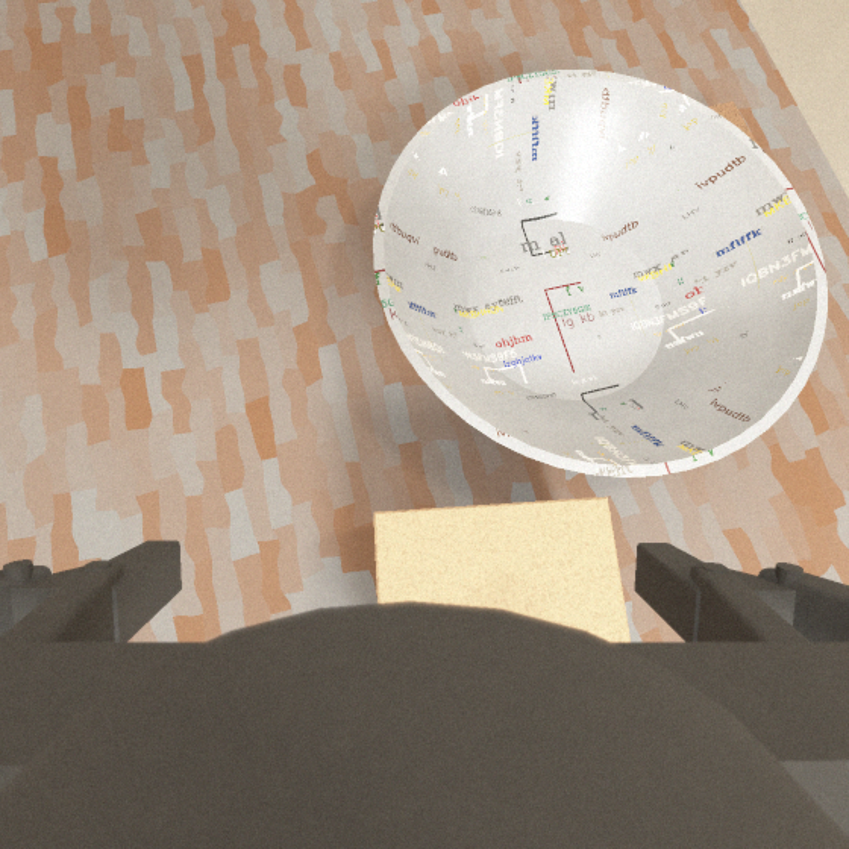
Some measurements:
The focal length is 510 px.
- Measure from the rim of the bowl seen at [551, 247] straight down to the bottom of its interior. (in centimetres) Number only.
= 4.8
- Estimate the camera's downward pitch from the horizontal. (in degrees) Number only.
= 75
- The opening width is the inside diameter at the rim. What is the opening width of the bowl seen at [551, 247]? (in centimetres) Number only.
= 18.2
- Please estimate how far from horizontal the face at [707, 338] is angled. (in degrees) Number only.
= 46
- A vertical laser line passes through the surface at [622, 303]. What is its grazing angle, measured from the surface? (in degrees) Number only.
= 90
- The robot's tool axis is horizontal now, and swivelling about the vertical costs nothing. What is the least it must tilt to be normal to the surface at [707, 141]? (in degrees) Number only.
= 33
